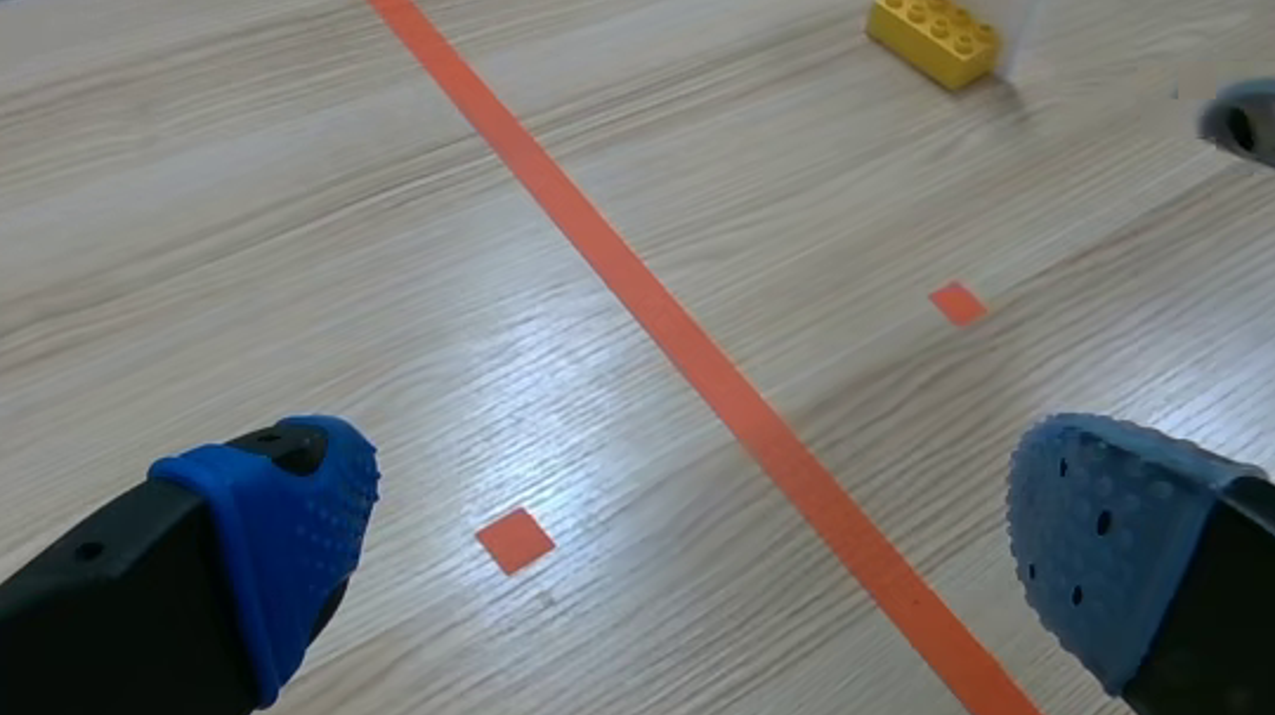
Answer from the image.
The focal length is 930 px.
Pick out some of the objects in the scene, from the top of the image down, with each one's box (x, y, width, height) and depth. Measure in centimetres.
- orange tape square: [930, 281, 57, 47]; 39.8 cm
- orange tape square: [477, 507, 78, 69]; 31.8 cm

